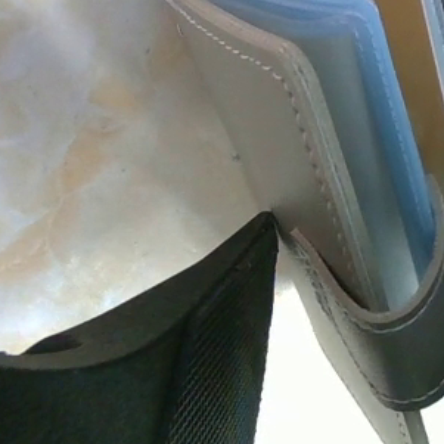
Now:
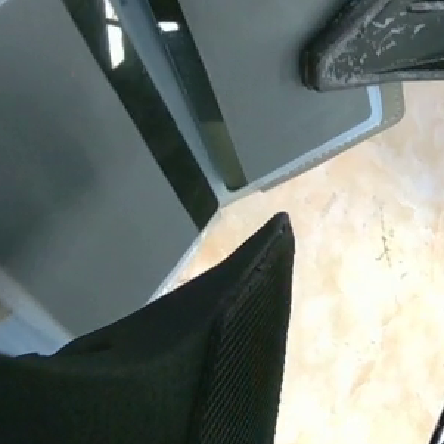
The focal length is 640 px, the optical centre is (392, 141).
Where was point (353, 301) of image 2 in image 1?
out of view
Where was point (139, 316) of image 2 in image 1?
on the gripper
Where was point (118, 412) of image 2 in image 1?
on the gripper
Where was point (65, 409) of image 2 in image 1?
on the gripper
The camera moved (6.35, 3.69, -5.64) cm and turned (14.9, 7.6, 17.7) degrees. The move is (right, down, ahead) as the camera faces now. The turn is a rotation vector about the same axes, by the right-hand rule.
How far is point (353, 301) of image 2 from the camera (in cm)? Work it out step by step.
In image 1: out of view, so can't triangulate
Depth by eye ≈ 31.5 cm
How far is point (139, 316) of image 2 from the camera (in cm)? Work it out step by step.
In image 1: it moves with the camera, so can't triangulate
Depth by eye ≈ 8.7 cm
